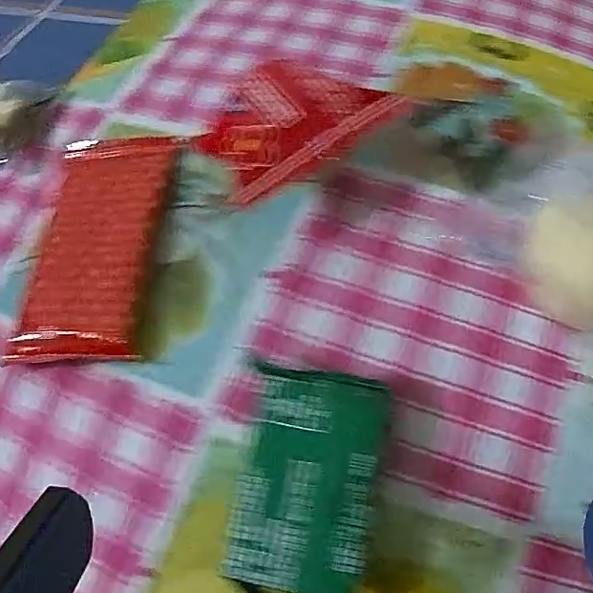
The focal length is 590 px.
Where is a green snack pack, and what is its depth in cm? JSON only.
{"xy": [310, 482], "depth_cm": 17.2}
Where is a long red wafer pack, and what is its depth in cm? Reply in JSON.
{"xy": [96, 250], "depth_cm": 22.7}
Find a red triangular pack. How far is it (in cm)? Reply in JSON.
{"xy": [301, 126], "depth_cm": 21.0}
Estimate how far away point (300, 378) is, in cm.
18.8
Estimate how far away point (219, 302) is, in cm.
22.8
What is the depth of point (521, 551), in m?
0.184
